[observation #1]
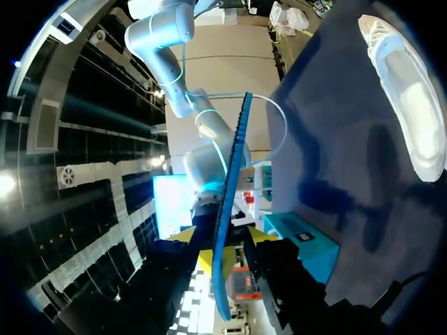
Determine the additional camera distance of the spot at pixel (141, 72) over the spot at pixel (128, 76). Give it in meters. 0.62
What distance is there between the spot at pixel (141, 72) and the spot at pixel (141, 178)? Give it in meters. 4.58
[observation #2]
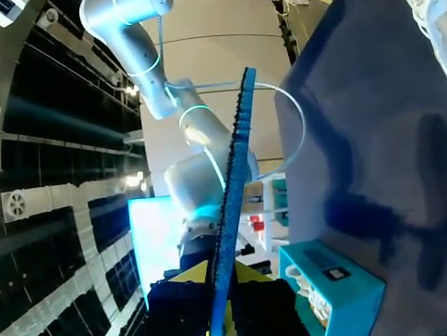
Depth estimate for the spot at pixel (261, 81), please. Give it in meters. 2.07
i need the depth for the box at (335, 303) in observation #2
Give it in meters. 0.24
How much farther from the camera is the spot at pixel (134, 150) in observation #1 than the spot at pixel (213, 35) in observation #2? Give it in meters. 2.89
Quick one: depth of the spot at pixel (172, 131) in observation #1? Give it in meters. 2.08
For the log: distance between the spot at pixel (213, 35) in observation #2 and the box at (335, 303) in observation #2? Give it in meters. 2.59
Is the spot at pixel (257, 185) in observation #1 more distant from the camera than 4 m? No.
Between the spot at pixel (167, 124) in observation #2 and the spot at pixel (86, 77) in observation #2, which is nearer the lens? spot at pixel (167, 124) in observation #2
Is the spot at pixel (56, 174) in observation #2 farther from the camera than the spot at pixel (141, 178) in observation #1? No.
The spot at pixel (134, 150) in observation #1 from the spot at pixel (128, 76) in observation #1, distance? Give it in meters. 2.95
